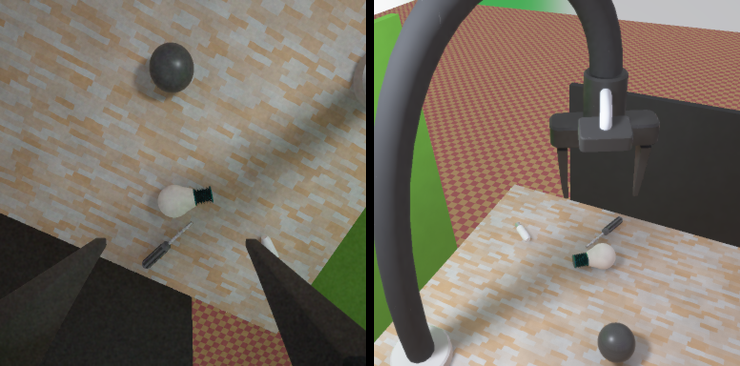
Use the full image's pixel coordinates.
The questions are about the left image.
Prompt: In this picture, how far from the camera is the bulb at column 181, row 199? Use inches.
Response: Approx. 11.7 inches

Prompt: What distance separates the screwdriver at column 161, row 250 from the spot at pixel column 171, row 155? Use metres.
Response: Approx. 0.150 metres

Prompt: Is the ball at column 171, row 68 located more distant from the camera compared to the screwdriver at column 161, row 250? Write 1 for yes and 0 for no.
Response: 0

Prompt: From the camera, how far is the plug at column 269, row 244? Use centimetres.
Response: Approx. 33.7 centimetres

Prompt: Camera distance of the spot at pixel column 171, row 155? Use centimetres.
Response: Approx. 32.8 centimetres

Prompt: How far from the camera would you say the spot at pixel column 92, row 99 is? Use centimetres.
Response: Approx. 31.5 centimetres

